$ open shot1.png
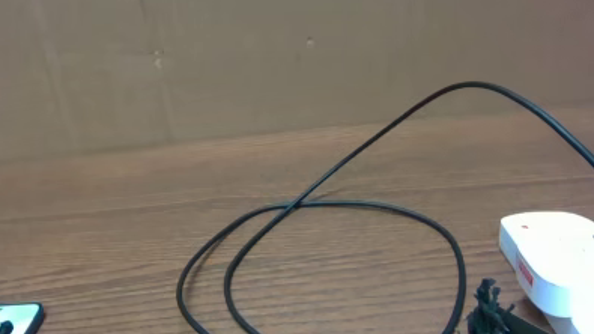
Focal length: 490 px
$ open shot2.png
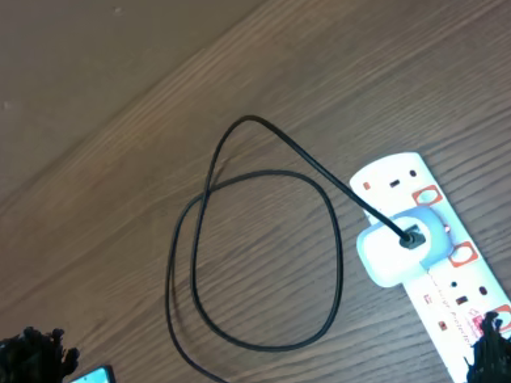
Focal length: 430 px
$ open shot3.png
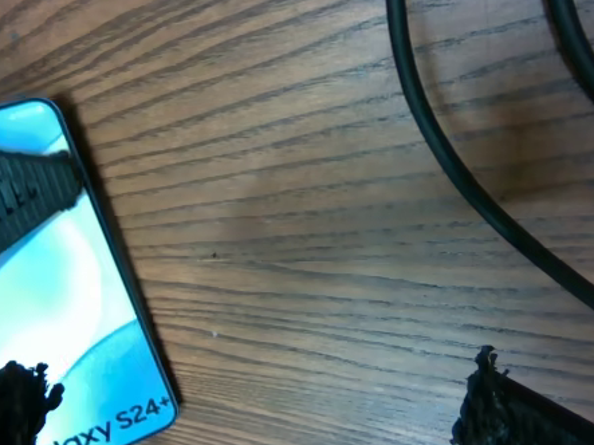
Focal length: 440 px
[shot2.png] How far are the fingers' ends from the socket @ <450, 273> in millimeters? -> approximately 282 millimetres
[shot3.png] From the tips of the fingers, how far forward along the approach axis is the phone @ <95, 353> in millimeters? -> approximately 83 millimetres
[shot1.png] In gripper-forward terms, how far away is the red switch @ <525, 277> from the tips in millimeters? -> approximately 167 millimetres
